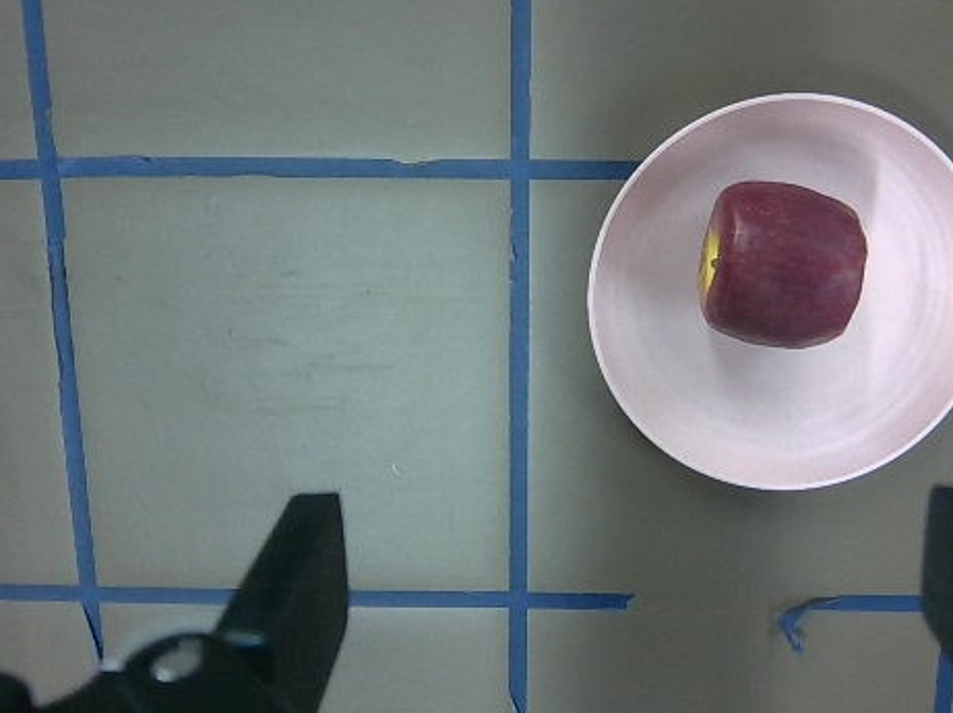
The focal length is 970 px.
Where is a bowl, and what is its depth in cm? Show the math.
Location: (749, 416)
Edge pixels: (647, 436), (935, 148)
Size in the image = √((935 − 647)² + (436 − 148)²) = 407 px
Real size ≈ 19.7 cm
Depth = focal length × real size ÷ size in the image = 970 × 19.7 ÷ 407 = 47.0 cm
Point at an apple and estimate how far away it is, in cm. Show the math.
Location: (782, 246)
Edge pixels: (766, 344), (798, 186)
Size in the image = √((798 − 766)² + (344 − 186)²) = 161 px
Real size ≈ 7.2 cm
Depth = focal length × real size ÷ size in the image = 970 × 7.2 ÷ 161 = 43.4 cm
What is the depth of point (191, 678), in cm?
9.6
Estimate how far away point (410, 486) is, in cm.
52.4
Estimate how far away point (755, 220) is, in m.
0.422
